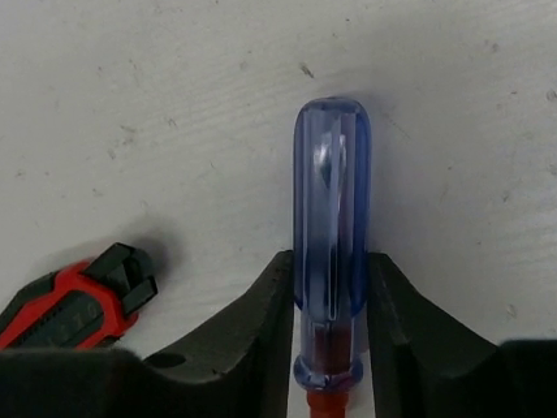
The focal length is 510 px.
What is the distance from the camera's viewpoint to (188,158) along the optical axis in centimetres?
15.8

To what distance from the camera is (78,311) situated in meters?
0.166

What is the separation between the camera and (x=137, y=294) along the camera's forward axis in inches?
6.31

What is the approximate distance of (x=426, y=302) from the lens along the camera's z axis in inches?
4.04

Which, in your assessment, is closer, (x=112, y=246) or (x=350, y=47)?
(x=350, y=47)

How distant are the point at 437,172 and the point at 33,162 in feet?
0.420

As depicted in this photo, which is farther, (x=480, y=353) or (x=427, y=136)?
(x=427, y=136)

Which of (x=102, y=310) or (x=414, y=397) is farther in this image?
(x=102, y=310)

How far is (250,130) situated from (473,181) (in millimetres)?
65

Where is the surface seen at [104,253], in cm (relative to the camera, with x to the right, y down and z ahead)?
(-5.2, 1.3, 16.2)

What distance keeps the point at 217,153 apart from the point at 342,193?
4.3cm

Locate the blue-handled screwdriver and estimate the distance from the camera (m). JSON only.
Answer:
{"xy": [329, 199], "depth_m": 0.133}

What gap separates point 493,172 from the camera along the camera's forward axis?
134 millimetres

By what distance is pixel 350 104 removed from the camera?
5.18 inches

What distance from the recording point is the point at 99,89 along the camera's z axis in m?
0.161

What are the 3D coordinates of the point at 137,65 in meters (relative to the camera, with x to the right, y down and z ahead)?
(-0.042, -0.043, 0.155)

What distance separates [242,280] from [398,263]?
0.161 ft

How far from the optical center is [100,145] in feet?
0.542
